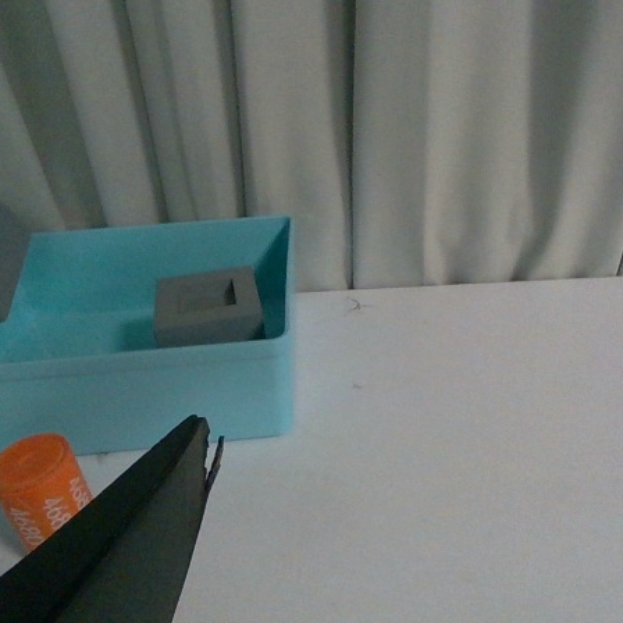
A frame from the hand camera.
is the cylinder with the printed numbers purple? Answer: No, it's orange.
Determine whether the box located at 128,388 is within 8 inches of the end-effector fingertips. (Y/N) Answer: N
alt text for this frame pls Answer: A wrist camera view of a white table with an open bin and a small cylinder in front of a curtain.
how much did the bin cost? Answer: Can't tell, the photo doesn't show a price for the bin.
